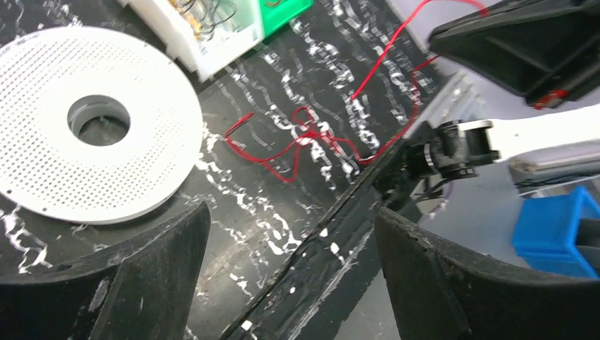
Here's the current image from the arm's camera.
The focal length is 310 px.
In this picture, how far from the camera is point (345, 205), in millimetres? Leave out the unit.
491
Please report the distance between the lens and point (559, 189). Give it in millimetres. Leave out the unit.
690
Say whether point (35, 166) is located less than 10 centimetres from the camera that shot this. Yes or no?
No
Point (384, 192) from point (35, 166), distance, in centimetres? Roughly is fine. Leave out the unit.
46
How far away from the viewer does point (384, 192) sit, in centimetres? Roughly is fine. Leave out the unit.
52
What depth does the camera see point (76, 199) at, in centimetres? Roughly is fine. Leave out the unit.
28
